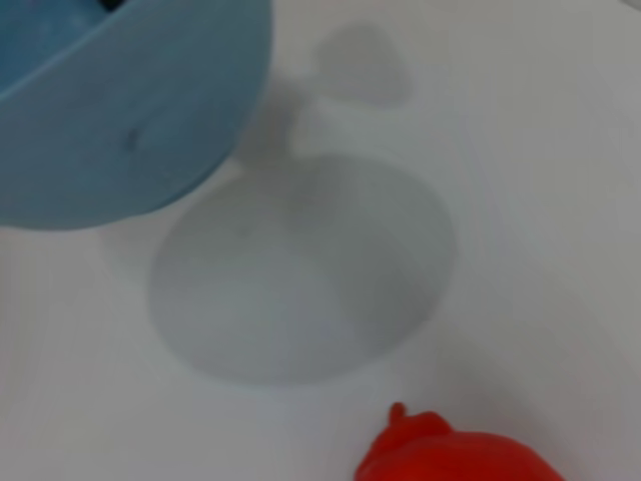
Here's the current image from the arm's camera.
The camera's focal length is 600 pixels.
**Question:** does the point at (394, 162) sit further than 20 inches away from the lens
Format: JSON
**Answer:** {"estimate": false}

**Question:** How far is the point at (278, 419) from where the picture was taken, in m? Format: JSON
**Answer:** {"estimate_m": 0.242}

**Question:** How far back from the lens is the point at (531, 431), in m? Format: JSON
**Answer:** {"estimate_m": 0.226}

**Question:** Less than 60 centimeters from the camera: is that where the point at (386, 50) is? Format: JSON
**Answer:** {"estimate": true}

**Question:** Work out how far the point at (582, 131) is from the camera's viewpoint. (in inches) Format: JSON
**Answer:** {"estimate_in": 12.8}

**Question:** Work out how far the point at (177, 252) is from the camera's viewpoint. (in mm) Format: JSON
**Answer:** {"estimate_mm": 310}

